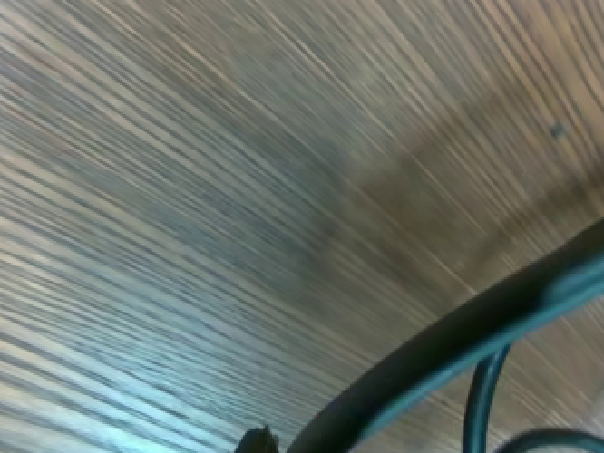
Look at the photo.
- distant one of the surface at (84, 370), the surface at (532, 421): the surface at (532, 421)
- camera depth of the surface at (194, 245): 13 cm
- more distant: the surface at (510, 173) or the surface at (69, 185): the surface at (510, 173)
